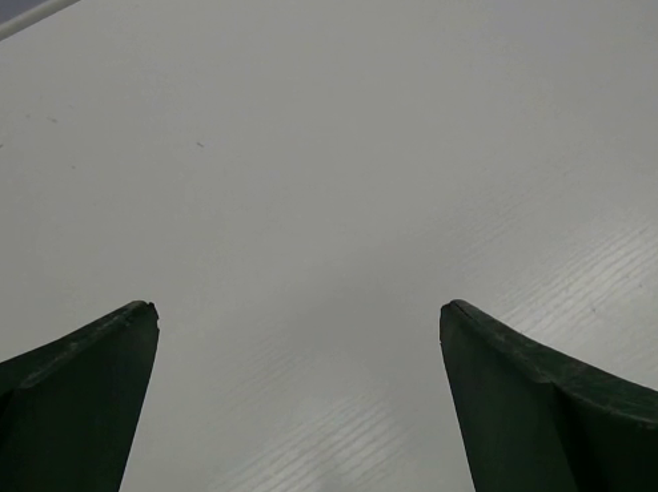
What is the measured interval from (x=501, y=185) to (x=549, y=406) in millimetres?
292

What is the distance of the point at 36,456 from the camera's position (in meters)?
0.087

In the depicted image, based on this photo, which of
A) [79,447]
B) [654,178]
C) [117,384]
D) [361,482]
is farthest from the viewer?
[654,178]

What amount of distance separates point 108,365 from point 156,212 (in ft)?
0.928

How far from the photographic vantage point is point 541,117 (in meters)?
0.374

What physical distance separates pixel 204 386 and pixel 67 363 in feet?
0.765

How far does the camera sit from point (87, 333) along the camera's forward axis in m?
0.113

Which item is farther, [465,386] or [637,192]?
[637,192]

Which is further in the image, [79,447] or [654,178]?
[654,178]

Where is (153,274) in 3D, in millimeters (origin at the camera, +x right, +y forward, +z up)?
(-123, 361, -20)

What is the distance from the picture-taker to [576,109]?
37.2cm

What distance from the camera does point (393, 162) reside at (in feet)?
1.228

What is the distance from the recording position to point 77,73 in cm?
46.6

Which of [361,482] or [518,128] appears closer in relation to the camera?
[361,482]

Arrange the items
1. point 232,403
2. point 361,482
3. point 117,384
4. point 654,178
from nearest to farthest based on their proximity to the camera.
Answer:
point 117,384 < point 361,482 < point 232,403 < point 654,178

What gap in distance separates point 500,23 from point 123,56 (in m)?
0.327

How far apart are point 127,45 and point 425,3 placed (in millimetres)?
270

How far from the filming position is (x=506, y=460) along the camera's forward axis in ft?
0.327

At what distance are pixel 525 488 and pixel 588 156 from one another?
0.315 meters

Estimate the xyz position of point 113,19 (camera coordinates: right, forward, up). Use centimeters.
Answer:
(-20.6, 49.3, 21.8)

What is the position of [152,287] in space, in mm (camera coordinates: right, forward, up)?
(-122, 356, -29)

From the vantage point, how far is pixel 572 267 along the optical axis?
320 millimetres

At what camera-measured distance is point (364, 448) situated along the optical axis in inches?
11.44
